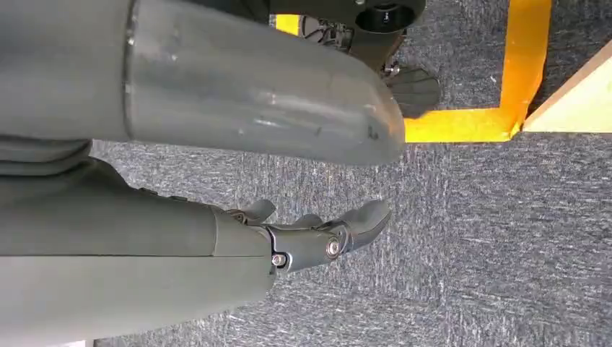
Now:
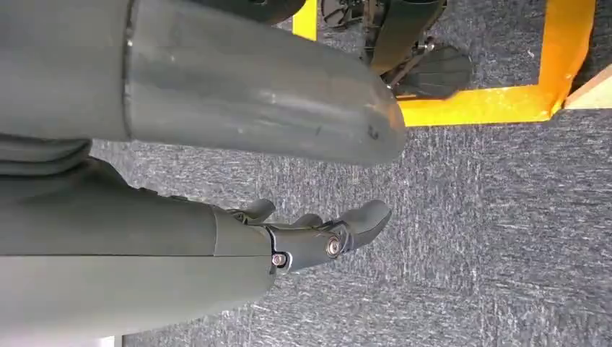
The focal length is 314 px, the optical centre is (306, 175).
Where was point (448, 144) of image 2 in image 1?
[418, 161]
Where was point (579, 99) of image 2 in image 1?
[535, 121]
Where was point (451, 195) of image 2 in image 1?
[421, 209]
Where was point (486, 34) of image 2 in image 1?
[453, 59]
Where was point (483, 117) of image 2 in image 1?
[450, 136]
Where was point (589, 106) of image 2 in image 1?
[543, 129]
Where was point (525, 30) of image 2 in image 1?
[488, 57]
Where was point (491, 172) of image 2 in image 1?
[457, 188]
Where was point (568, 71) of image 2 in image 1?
[525, 96]
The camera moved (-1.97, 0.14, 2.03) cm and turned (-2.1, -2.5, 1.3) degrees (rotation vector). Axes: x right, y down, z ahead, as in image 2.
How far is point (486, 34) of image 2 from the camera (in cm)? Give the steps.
Same point in image 1: (453, 59)
Lens distortion: small
Corrected for the turn = (453, 59) rotated by (2.1, 2.5, -1.3) degrees = (469, 39)
Disparity in x = 469 - 486 = -17 px
Pixels from centre = 469 - 306 = 163 px
Depth = (focal length * move right - pixels from centre * move ahead) / disparity = (314 * (-1.97) - 163 * 2.03) / (-17) = (-618.58 - 330.89) / (-17) = -949.47 / (-17) = 55.9 cm
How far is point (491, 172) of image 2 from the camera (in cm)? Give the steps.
Same point in image 1: (457, 188)
Lens distortion: small
Corrected for the turn = (457, 188) rotated by (2.1, 2.5, -1.3) degrees = (474, 173)
Disparity in x = 474 - 491 = -17 px
Pixels from centre = 474 - 306 = 168 px
Depth = (focal length * move right - pixels from centre * move ahead) / disparity = (314 * (-1.97) - 168 * 2.03) / (-17) = (-618.58 - 341.04) / (-17) = -959.62 / (-17) = 56.4 cm
